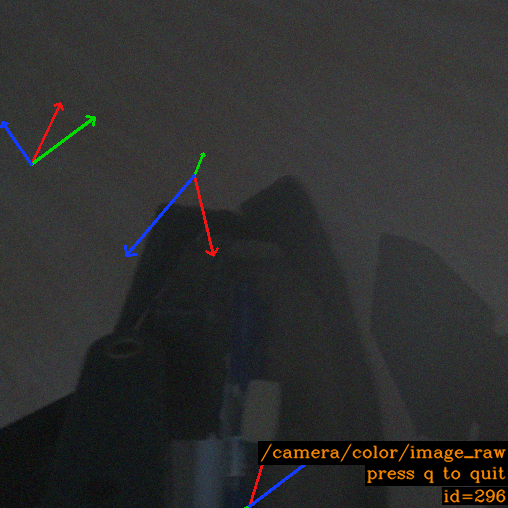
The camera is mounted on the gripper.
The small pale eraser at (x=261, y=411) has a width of 14mm.
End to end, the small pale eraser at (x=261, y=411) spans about 24mm.
